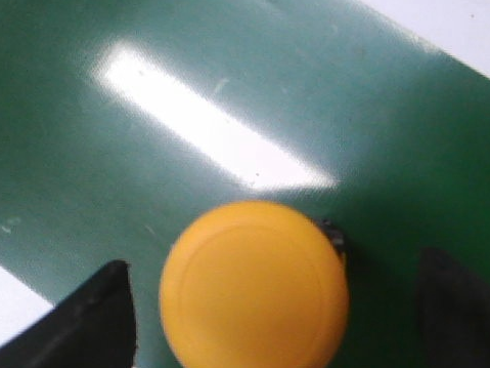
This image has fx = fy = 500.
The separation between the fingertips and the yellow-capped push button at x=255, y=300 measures 14mm.
